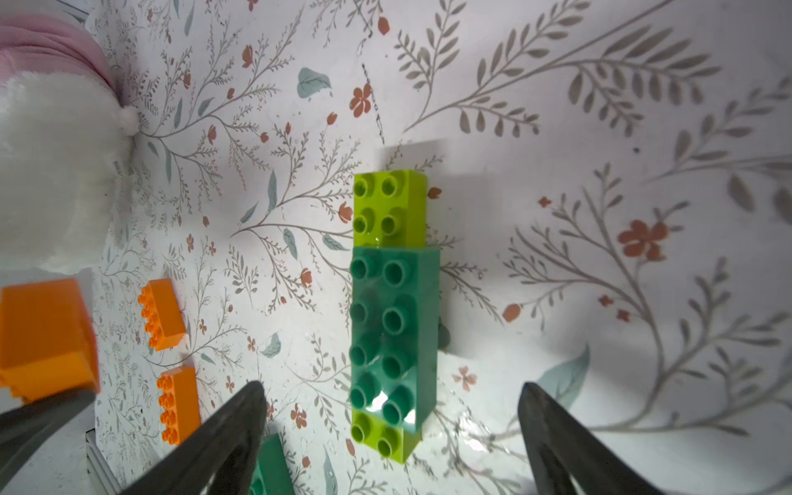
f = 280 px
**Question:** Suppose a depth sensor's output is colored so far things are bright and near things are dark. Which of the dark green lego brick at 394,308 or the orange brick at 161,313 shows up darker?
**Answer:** the dark green lego brick

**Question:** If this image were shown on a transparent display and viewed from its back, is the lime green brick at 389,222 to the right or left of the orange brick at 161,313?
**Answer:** left

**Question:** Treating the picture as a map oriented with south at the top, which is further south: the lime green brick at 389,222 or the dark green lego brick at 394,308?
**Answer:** the lime green brick

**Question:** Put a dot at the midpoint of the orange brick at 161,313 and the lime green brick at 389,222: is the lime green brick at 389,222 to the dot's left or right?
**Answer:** right

